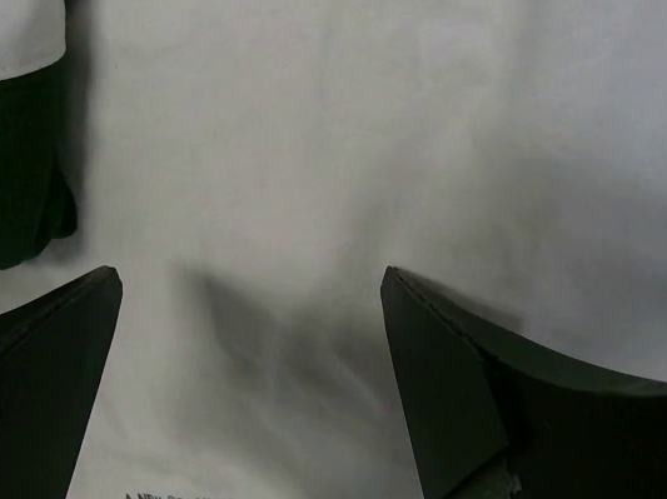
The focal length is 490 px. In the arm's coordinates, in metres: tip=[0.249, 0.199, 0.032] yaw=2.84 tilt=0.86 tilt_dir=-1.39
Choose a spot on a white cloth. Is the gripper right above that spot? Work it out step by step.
White cloth: at (330, 100)
Spot straight below the gripper: (279, 268)
Gap right in the picture ≈ 0.018 m
Gap up in the picture ≈ 0.055 m
Picture right, in the arm's axes = (cos(yaw), sin(yaw)) = (cos(2.84), sin(2.84)) = (-0.955, 0.297)
Picture up, in the arm's axes = (-sin(yaw), cos(yaw)) = (-0.297, -0.955)
Move = gap right × picture right + gap up × picture up = 0.018 × (-0.955, 0.297) + 0.055 × (-0.297, -0.955) = (-0.034, -0.047) m
Target = tip + move = (0.249, 0.199) + (-0.034, -0.047) = (0.215, 0.152) m
Distance to move = √((-0.034)² + (-0.047)²) = 0.058 m
Lined up (within 0.02 m)? 0.058 ≥ 0.02, so no
